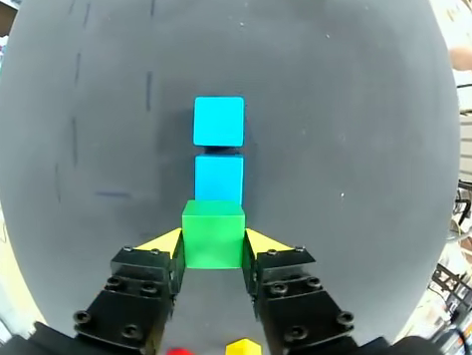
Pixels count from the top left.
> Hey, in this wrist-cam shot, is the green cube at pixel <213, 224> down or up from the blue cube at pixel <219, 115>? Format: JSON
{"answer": "down"}
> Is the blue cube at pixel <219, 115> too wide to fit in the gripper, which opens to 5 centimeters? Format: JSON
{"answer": false}
